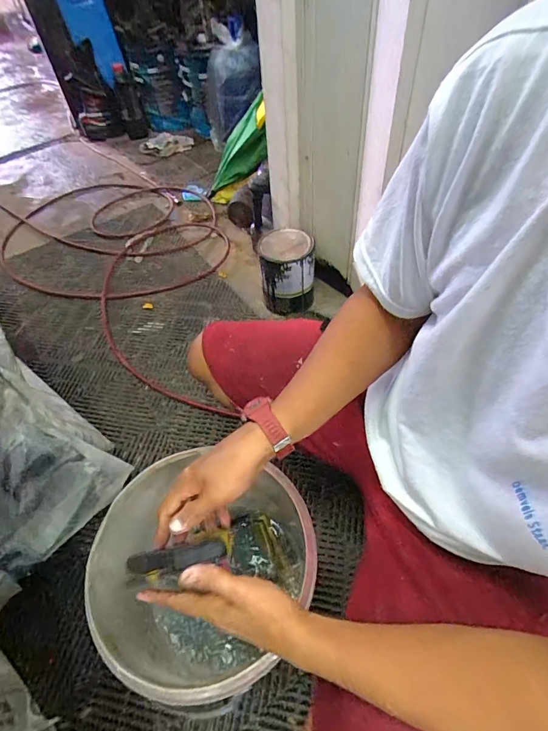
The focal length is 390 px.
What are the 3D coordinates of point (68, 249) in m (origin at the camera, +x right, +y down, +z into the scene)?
(-0.749, -0.421, 1.422)

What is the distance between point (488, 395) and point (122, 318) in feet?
3.685

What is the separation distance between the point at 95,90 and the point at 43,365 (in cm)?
171.5

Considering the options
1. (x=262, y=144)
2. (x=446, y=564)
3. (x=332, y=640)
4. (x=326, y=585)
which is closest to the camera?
(x=332, y=640)

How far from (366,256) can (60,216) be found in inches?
64.75

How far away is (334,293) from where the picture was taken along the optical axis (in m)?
1.191

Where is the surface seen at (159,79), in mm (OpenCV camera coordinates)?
(-559, -1392, 1905)

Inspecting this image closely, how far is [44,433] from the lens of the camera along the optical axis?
554 millimetres

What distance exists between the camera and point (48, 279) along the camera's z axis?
1337 mm

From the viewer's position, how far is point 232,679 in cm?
42.6

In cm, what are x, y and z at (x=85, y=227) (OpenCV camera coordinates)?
(-76.3, -56.0, 158.4)

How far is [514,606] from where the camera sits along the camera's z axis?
0.387 m

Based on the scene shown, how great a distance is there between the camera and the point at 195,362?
683 mm

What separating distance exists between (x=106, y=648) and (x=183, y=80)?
7.135 feet

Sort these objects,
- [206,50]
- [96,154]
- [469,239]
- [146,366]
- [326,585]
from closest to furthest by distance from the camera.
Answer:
[469,239], [326,585], [146,366], [206,50], [96,154]

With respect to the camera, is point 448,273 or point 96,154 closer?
point 448,273

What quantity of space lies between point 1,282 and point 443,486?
1.483 metres

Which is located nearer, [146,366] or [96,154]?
[146,366]

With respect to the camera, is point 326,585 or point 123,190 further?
point 123,190

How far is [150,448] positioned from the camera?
3.092 ft

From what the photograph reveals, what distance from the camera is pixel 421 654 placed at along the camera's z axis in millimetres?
345

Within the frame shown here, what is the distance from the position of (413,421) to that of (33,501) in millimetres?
520

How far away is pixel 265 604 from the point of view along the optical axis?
38.3cm
